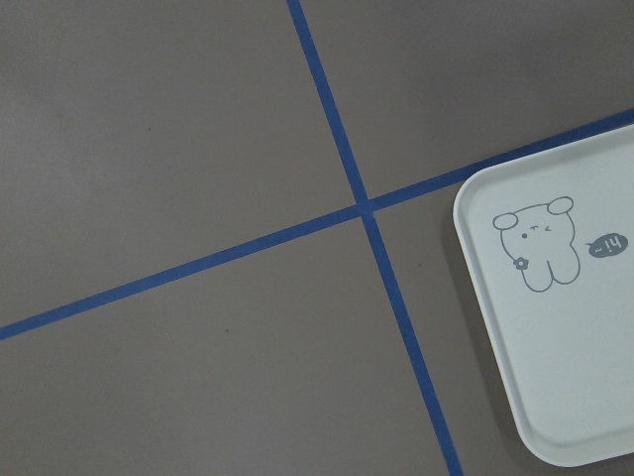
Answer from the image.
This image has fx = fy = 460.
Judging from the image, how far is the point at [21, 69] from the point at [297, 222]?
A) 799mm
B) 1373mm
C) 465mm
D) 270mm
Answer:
D)
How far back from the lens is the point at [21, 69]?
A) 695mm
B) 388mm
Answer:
B)
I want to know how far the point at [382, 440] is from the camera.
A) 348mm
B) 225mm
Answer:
A)
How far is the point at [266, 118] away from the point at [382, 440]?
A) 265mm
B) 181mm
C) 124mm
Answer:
A)
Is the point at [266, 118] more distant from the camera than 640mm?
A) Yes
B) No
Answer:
B)
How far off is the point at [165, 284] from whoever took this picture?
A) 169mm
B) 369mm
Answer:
B)
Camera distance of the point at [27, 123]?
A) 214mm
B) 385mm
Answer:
B)
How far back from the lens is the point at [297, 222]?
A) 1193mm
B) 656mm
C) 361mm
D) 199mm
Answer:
C)
